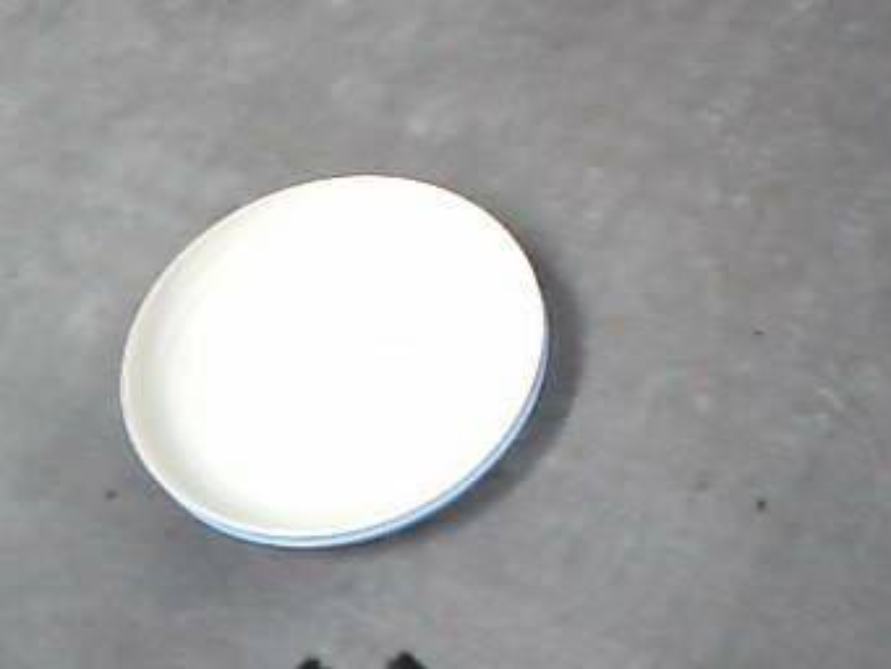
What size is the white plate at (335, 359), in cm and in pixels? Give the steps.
Real size: about 20.1 cm
Edge pixels: (141, 458), (529, 264)
Size in the image = sqrt((529 - 141)^2 + (458 - 264)^2) = 434 px
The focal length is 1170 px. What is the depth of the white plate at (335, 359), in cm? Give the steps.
Depth = focal length * real size / size in the image = 1170 * 20.1 / 434 = 54.2 cm
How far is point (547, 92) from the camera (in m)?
0.643
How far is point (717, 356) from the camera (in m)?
0.527
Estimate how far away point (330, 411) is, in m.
0.551
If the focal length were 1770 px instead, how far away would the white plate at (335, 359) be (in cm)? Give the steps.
Depth = focal length * real size / size in the image = 1770 * 20.1 / 434 = 82.0 cm
